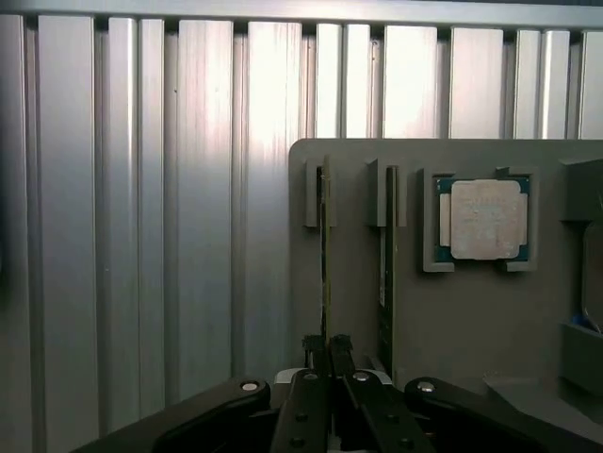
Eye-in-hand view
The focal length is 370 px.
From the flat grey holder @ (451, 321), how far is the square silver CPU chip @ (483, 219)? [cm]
6.2 centimeters

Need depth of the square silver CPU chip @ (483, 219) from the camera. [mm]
199 millimeters

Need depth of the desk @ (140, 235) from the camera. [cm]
21.8 centimeters

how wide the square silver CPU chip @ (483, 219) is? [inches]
1.7 inches

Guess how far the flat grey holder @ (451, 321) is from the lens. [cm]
21.5 centimeters

